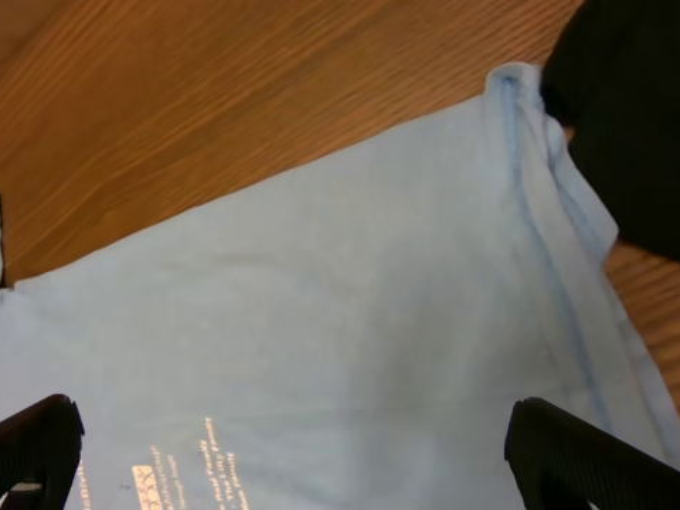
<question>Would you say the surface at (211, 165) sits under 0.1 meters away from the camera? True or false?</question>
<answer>False.</answer>
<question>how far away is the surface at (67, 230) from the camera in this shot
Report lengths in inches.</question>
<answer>13.0</answer>
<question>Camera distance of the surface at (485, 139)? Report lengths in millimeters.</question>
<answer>240</answer>
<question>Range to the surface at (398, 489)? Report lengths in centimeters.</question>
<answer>24.8</answer>
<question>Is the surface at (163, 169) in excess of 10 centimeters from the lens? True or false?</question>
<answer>True.</answer>
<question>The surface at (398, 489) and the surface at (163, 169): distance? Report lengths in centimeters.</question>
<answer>24.4</answer>
